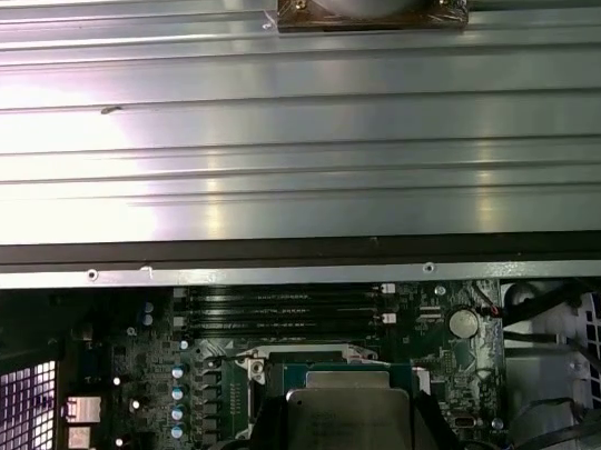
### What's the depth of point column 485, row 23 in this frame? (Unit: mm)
368 millimeters

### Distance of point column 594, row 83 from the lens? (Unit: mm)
355 millimeters

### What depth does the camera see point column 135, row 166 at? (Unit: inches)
14.8 inches

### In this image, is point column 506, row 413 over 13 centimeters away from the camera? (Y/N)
Y

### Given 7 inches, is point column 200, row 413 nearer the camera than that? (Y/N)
N

